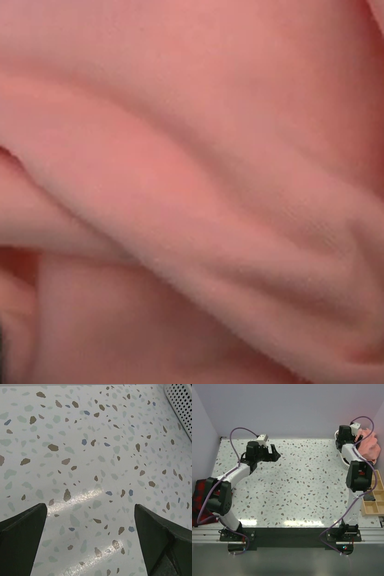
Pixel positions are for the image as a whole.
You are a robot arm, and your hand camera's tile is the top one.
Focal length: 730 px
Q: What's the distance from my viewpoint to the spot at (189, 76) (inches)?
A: Approx. 4.8 inches.
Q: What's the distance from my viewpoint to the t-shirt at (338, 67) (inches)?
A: Approx. 5.1 inches.
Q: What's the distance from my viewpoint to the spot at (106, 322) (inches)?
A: Approx. 5.1 inches.
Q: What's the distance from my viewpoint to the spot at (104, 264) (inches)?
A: Approx. 5.2 inches.
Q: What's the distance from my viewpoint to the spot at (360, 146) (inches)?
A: Approx. 5.0 inches.
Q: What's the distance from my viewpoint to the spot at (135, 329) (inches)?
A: Approx. 5.1 inches.
